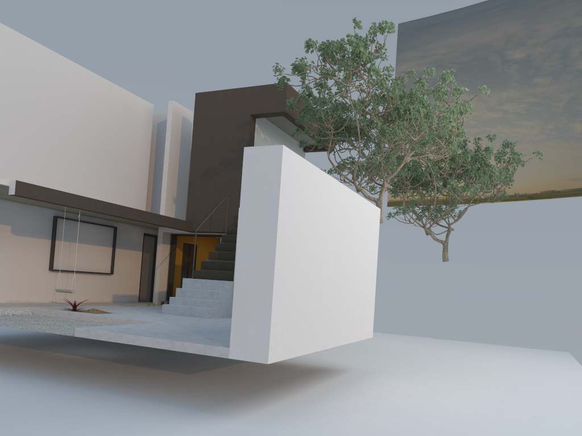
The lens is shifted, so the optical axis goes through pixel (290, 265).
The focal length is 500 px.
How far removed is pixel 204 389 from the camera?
22.4ft

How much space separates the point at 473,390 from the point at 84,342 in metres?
7.66

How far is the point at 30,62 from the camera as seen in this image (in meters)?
11.0

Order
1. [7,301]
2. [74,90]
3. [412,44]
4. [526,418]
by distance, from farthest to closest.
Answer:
[412,44] → [74,90] → [7,301] → [526,418]

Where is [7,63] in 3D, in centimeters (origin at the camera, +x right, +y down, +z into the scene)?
(-596, -424, 1054)

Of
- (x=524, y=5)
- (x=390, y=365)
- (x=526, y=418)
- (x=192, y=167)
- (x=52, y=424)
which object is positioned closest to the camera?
(x=52, y=424)

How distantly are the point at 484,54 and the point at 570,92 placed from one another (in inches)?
167

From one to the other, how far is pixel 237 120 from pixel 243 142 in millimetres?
632

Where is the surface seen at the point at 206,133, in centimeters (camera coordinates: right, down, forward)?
(-224, -352, 1332)

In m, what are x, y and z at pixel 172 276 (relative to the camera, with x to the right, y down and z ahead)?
(-3.43, 0.33, 14.50)

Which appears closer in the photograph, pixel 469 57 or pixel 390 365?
pixel 390 365

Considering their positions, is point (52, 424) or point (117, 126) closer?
point (52, 424)

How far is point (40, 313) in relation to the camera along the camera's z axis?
9.06 meters

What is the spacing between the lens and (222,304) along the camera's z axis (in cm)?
985

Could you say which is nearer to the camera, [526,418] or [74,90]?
[526,418]

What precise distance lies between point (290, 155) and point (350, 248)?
2.52m

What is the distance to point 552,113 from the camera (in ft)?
64.4

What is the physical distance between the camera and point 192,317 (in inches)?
372

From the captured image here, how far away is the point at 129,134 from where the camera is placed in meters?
13.9

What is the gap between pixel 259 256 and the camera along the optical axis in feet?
17.9

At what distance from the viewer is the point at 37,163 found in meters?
11.3

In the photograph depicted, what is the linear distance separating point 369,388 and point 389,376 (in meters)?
1.36

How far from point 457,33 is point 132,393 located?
22256mm
